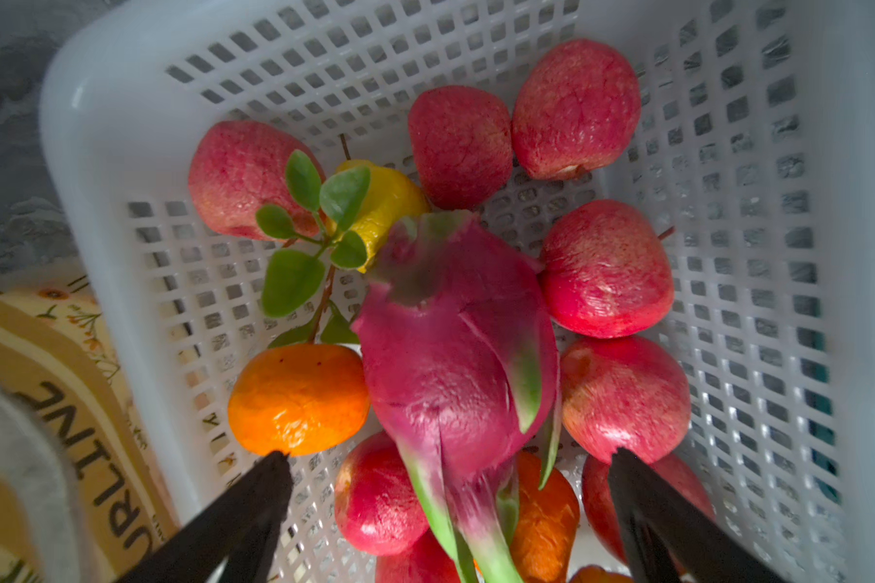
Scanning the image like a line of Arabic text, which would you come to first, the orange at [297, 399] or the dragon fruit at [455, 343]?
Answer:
the dragon fruit
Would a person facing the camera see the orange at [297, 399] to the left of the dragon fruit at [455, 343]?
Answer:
no
